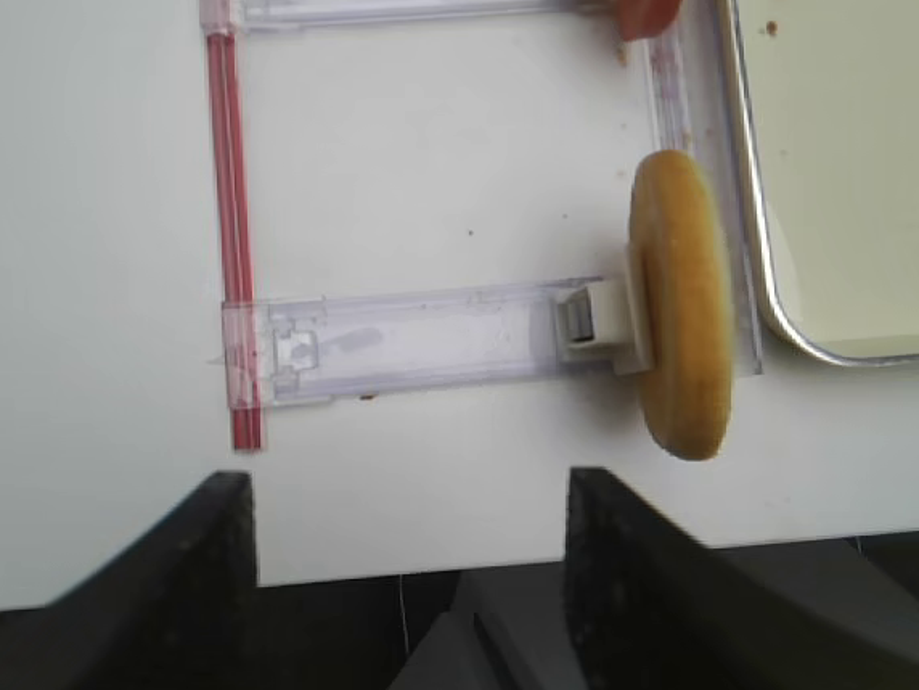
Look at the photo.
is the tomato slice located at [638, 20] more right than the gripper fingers Yes
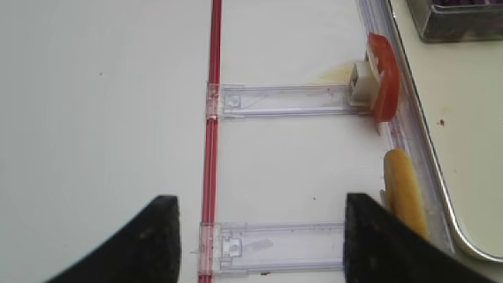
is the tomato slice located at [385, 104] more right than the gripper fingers Yes
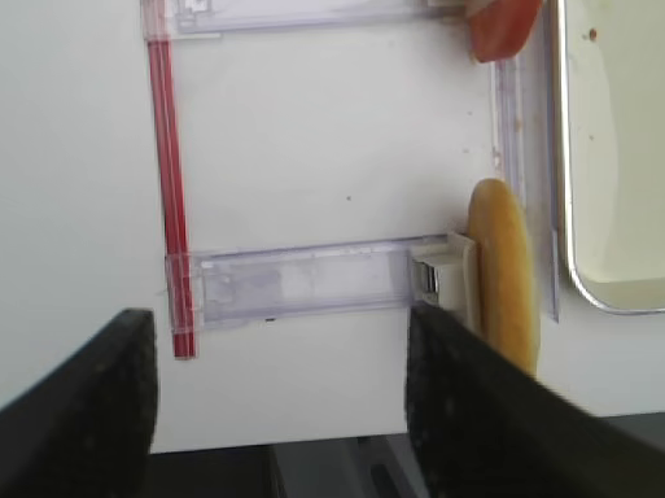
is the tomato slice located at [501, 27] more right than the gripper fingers Yes
